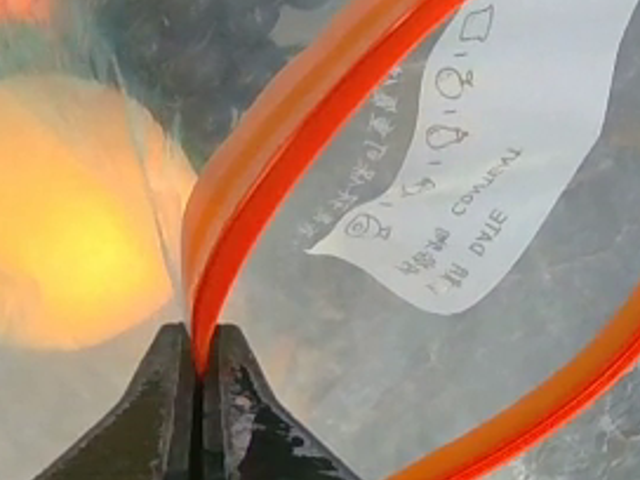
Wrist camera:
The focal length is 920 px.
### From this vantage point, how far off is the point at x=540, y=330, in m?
0.461

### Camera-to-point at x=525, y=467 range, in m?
0.472

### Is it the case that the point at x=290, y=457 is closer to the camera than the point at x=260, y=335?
yes

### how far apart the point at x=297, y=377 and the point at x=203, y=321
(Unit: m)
0.278

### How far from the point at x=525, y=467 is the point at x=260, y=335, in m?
0.168

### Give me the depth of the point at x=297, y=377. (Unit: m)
0.406

